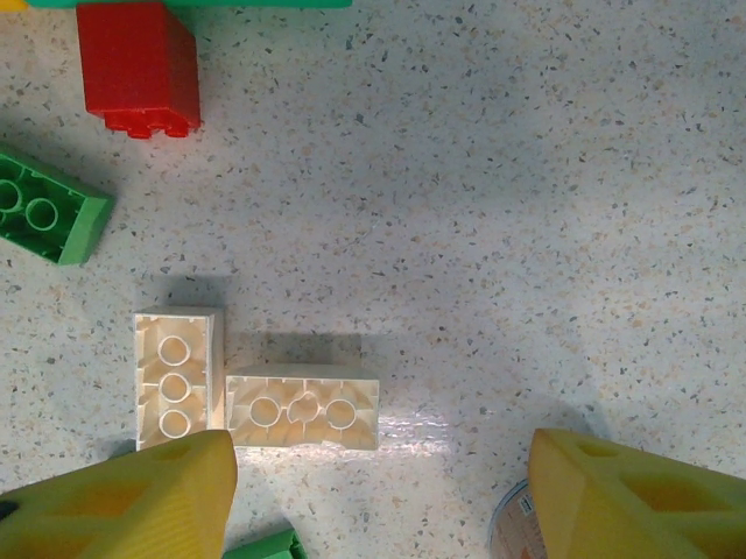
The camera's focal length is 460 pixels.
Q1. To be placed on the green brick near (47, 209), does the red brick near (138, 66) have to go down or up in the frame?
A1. down

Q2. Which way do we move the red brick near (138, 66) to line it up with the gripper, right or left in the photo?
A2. right

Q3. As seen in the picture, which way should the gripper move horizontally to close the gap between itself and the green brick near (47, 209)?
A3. left

